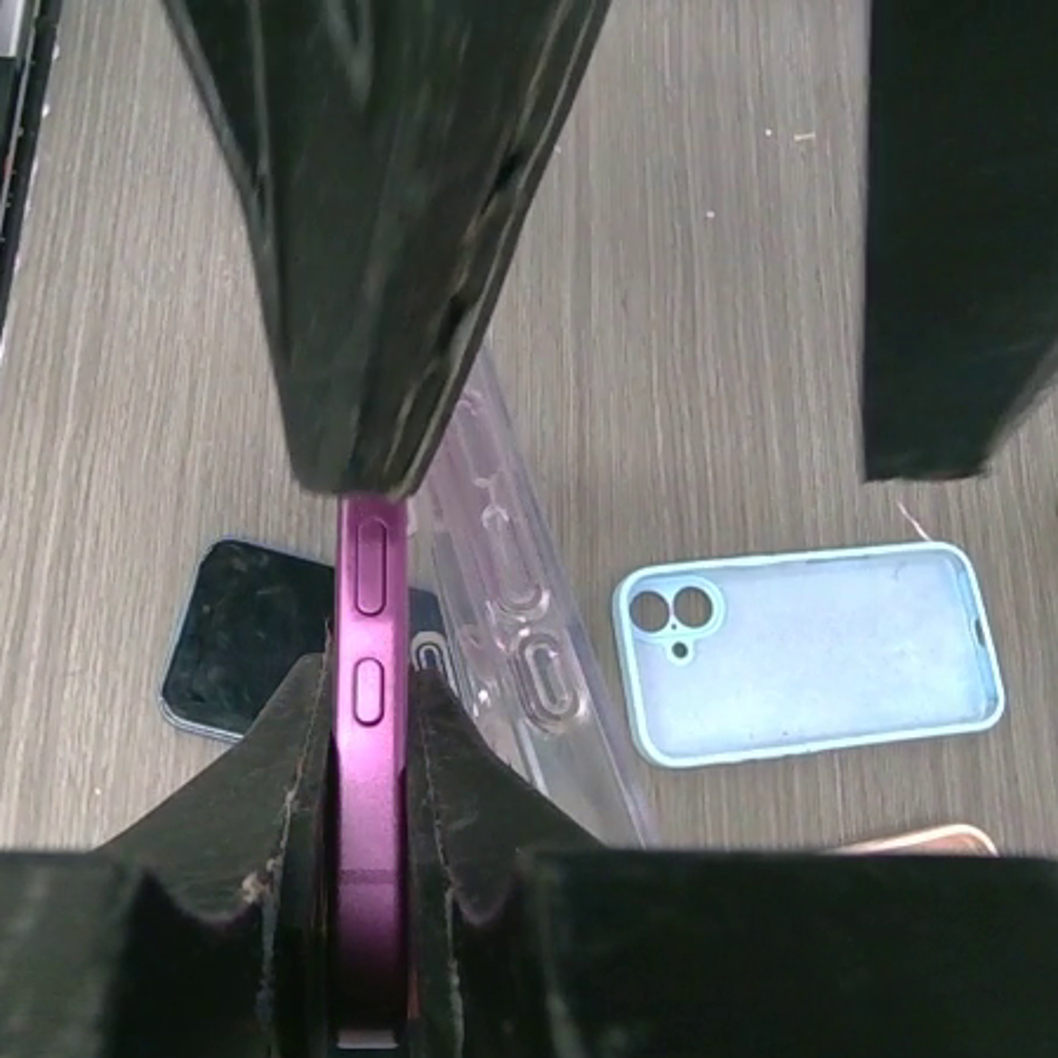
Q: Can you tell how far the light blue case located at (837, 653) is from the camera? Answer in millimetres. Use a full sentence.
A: Looking through the camera, the light blue case located at (837, 653) is about 397 millimetres away.
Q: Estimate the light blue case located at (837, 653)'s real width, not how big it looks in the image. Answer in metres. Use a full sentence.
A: The light blue case located at (837, 653) has a width of 0.076 metres.
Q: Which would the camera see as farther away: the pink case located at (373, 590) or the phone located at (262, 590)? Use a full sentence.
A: Looking at the pink case located at (373, 590) and the phone located at (262, 590), the one further back is the phone.
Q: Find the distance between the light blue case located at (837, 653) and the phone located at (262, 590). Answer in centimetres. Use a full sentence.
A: A straight line from the light blue case located at (837, 653) to the phone located at (262, 590) would be 22.4 centimetres long.
